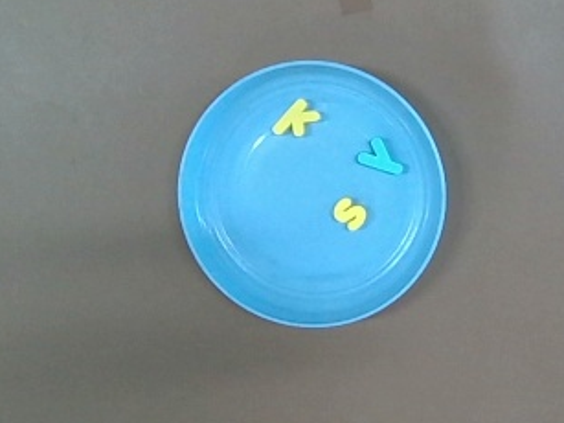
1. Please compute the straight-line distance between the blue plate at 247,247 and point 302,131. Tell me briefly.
Around 99 millimeters.
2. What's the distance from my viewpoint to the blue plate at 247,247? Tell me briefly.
560 millimeters or so.
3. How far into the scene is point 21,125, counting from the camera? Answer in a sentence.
I'd say 587 millimeters.
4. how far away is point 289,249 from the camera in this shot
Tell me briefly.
Around 555 millimeters.
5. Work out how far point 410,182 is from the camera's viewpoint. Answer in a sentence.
It's 528 millimeters away.
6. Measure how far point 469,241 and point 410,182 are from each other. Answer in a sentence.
They're about 65 millimeters apart.
